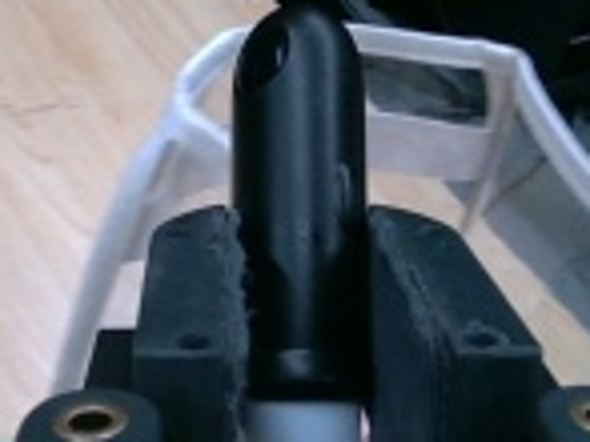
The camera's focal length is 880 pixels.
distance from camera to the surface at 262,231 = 0.107 m
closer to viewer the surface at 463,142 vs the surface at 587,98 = the surface at 463,142
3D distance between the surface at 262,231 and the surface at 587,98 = 1.986 m
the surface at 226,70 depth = 0.294 m
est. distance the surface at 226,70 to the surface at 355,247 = 0.197 m
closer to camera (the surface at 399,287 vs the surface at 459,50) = the surface at 399,287
